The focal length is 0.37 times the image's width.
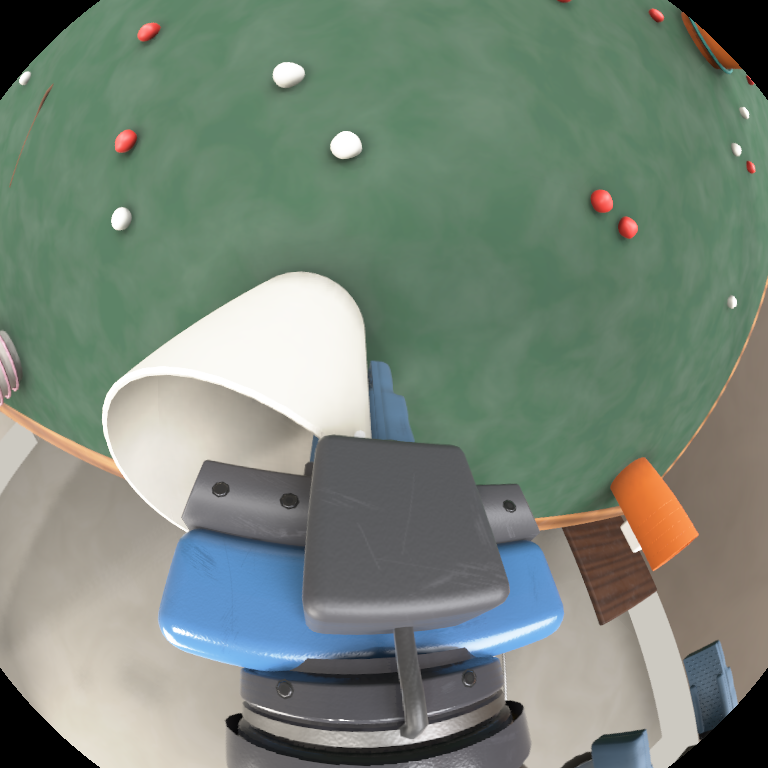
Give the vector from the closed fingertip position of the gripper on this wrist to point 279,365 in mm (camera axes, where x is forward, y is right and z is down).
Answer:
(-87, -13, -3)

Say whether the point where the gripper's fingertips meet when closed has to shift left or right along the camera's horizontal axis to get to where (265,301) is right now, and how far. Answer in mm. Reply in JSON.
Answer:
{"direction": "left", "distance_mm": 32}

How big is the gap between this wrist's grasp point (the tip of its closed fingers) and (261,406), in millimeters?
75

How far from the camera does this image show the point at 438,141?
0.416 ft

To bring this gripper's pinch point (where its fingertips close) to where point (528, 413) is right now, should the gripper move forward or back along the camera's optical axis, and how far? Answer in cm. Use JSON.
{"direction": "forward", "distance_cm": 8.7}

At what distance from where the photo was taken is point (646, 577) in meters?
0.679

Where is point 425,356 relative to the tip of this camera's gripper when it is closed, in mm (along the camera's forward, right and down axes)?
(50, 44, -18)

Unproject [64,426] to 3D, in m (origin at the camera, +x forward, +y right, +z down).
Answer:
(0.235, -0.481, 0.064)

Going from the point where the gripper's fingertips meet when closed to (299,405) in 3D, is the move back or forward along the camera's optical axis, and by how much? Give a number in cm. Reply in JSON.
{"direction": "back", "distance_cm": 9.3}

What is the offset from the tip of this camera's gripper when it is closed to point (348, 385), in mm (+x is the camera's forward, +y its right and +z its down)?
(-63, 2, 2)

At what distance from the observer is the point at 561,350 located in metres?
0.209

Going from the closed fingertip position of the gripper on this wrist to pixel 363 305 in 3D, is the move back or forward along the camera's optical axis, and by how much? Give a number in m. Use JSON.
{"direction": "forward", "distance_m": 0.027}

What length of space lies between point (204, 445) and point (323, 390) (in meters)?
0.102

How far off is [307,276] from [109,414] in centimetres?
12.8

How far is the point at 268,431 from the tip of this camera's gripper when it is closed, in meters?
0.069

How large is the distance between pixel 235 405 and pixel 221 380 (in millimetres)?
126

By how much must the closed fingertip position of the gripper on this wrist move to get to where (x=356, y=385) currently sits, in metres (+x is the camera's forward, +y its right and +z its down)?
(-0.055, 0.004, 0.002)

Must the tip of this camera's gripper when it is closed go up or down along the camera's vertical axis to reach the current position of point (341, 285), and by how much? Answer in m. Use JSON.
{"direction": "up", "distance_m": 0.061}

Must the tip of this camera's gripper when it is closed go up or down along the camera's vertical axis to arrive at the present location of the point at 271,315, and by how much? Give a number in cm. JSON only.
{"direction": "up", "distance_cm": 2.2}

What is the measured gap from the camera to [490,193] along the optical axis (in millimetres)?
145
